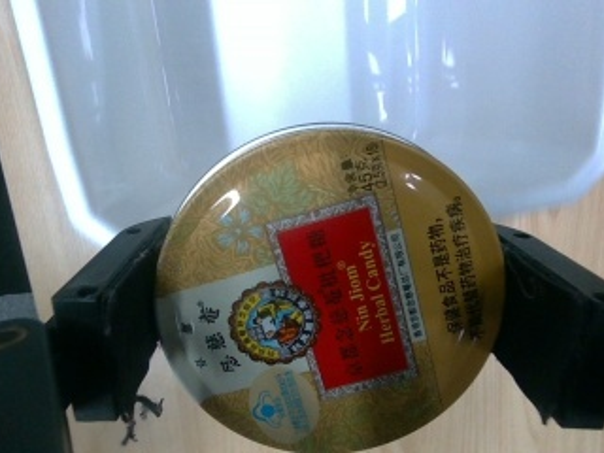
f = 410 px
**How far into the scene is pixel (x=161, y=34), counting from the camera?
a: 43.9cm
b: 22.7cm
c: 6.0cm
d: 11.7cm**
b

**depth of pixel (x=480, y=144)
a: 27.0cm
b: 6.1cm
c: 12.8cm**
a

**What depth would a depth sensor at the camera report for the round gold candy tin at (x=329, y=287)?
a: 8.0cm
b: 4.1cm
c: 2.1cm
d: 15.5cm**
a

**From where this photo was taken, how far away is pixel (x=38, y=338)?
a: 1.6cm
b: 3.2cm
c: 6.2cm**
c

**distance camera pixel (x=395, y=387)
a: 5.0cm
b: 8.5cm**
b

